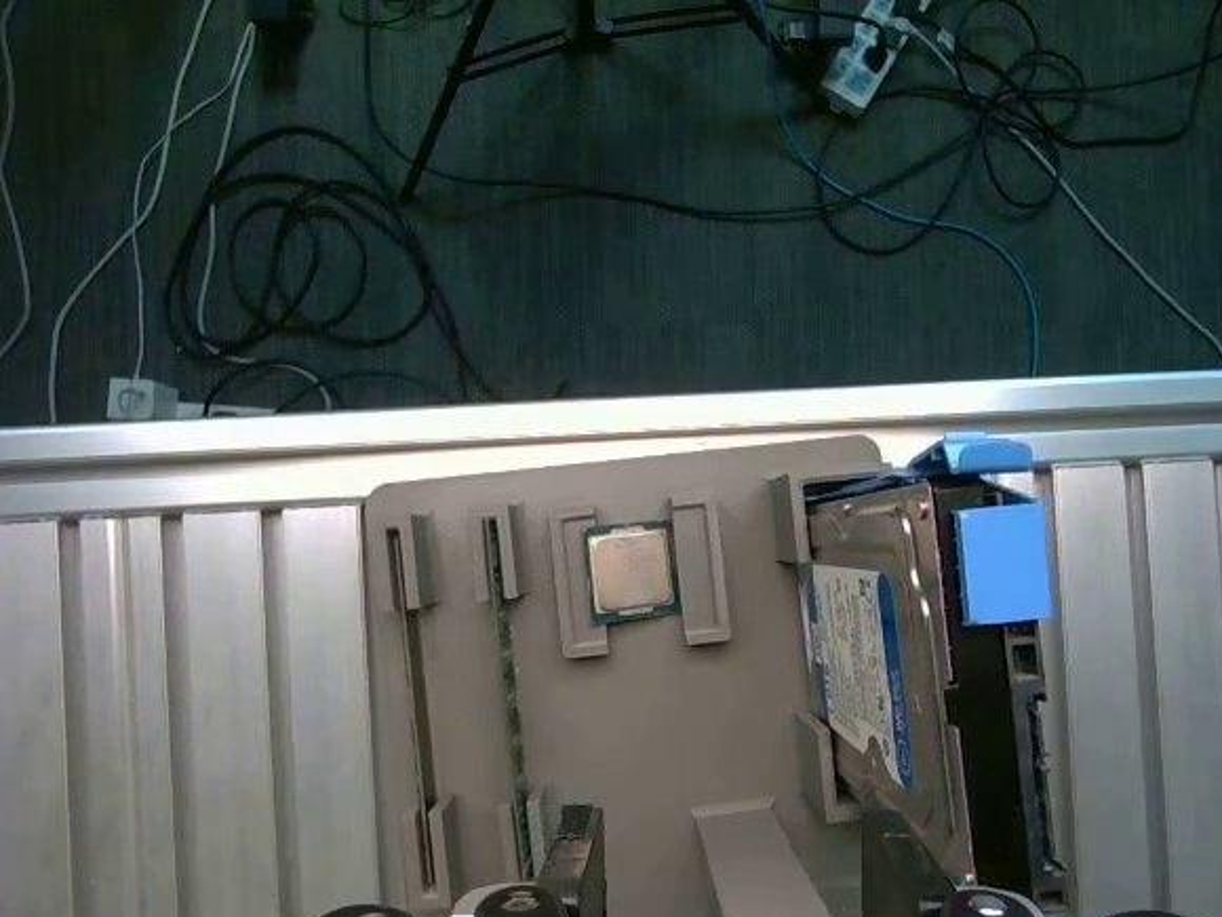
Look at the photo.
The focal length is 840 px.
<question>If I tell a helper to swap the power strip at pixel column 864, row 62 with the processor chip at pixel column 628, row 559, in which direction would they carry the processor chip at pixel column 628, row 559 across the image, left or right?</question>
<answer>right</answer>
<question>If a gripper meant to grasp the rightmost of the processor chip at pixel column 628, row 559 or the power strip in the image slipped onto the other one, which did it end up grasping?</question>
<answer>the processor chip</answer>
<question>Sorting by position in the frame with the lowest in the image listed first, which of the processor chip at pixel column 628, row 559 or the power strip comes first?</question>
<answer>the processor chip</answer>
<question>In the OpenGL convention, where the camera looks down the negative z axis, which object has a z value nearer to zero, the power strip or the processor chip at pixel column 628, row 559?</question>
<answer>the processor chip</answer>
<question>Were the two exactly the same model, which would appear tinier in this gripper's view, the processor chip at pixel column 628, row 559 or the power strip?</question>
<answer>the power strip</answer>
